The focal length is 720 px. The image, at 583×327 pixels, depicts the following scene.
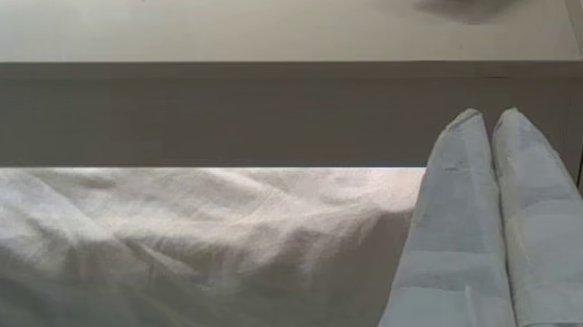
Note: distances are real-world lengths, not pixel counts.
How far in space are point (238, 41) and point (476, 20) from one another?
0.18 m

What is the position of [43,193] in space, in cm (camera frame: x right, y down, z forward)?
(-28.6, 3.6, 92.4)

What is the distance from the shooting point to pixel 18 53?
0.56 m

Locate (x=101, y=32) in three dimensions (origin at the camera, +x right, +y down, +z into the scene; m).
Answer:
(-0.136, -0.097, 0.573)

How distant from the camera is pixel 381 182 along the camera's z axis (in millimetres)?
797

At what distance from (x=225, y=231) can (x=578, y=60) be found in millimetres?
483

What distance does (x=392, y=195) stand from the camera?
31.12 inches

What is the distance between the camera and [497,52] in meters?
0.49

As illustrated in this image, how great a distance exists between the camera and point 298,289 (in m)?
0.82

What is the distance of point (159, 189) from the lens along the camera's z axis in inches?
35.18

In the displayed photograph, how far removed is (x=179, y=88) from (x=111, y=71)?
4.7 centimetres

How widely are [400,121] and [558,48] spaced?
126mm

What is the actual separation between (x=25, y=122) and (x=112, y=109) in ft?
0.23

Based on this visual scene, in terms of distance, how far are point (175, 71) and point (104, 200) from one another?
409 millimetres

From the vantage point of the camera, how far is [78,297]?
0.90 metres

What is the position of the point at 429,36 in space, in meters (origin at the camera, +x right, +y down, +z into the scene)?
(0.101, -0.093, 0.521)

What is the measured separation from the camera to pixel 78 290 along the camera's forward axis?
2.935ft

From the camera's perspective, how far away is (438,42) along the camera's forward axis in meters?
0.51
